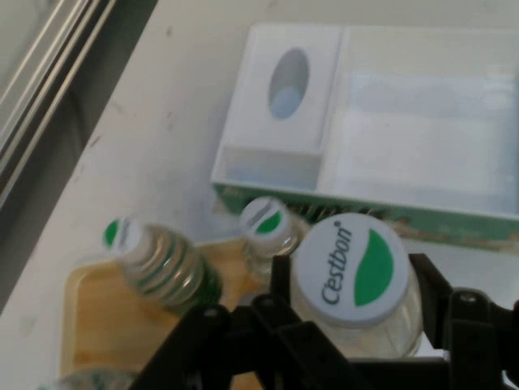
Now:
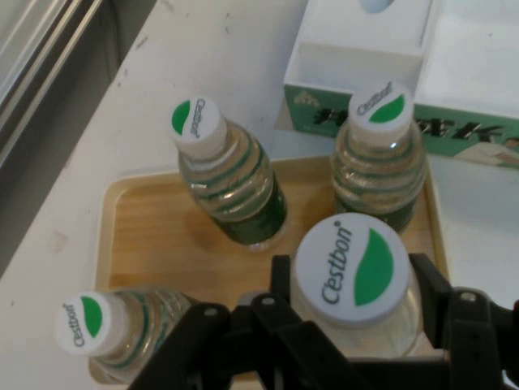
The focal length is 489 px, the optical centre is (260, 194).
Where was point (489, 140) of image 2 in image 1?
[383, 219]
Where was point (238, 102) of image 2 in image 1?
[182, 190]
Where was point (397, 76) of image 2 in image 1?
[305, 169]
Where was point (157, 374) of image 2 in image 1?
on the gripper
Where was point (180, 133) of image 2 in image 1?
[111, 249]
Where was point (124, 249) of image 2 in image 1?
[85, 330]
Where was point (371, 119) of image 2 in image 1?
[258, 230]
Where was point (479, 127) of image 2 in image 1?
[372, 211]
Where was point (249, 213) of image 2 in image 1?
[183, 297]
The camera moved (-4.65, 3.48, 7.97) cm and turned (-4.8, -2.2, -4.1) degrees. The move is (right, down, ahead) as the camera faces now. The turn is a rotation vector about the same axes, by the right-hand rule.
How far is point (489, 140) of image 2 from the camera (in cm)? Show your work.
Same point in image 1: (383, 219)
Lens distortion: small
Without the rotation = (383, 219) rotated by (4.8, 2.2, 4.1) degrees = (402, 188)
Shift in x = 402 − 489 = -87 px
Pixels from centre = 402 − 260 = 142 px
Depth = (focal length × move right − pixels from centre × move ahead) ÷ shift = (489 × (-4.65) − 142 × 7.97) ÷ (-87) = (-2273.85 − 1131.74) ÷ (-87) = -3405.59 ÷ (-87) = 39.1 cm
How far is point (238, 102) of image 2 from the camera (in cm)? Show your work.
Same point in image 1: (182, 190)
Lens distortion: small
Without the rotation = (182, 190) rotated by (4.8, 2.2, 4.1) degrees = (203, 144)
Shift in y = 144 − 102 = 42 px
Pixels from centre = 144 − 194 = -50 px
Depth = (focal length × move down − pixels from centre × move ahead) ÷ shift = (489 × 3.48 − (-50) × 7.97) ÷ 42 = (1701.72 − (-398.5)) ÷ 42 = 2100.22 ÷ 42 = 50.0 cm
